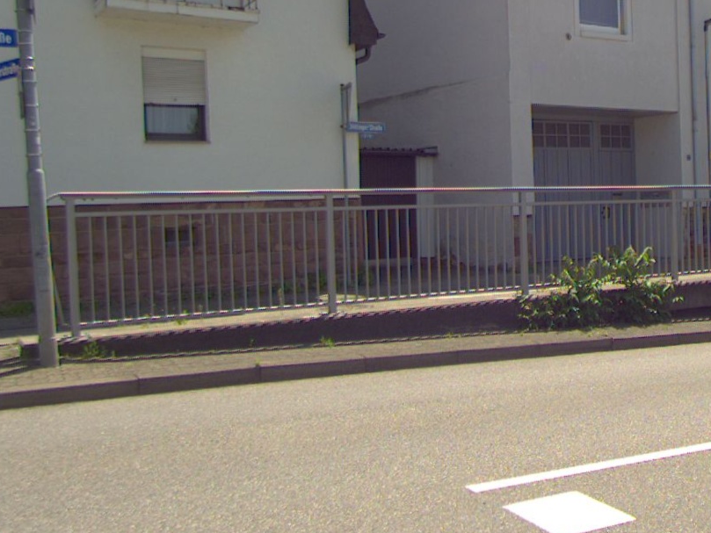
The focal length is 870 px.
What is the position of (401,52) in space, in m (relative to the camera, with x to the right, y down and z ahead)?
(1.08, -4.76, 19.95)

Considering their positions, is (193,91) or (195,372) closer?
(195,372)

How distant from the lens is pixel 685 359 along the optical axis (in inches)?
334

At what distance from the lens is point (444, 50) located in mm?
18442

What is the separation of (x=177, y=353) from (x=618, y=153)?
14.8 m

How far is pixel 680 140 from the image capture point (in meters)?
19.1

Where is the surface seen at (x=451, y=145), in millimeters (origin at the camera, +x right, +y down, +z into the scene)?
(2071, -2499, 18467)

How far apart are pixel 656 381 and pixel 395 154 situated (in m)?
12.2

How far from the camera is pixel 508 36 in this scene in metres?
16.9

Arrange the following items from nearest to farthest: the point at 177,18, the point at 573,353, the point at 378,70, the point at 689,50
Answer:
the point at 573,353 → the point at 177,18 → the point at 689,50 → the point at 378,70

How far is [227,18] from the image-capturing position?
14006 mm

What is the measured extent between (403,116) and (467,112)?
245cm

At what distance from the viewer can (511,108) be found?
1693cm

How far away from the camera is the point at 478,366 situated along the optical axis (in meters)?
8.25

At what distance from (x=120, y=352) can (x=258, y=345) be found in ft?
3.99

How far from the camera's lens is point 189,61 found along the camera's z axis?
14.4 meters

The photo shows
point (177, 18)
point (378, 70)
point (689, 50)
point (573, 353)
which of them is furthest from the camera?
point (378, 70)

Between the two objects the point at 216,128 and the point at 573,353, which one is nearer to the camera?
the point at 573,353

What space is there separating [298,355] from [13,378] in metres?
2.28

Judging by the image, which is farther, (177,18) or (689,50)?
(689,50)

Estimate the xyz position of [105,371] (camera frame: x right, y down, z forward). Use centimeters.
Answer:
(-201, 83, 772)

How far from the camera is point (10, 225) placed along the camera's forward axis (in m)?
13.3

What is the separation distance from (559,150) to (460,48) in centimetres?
342
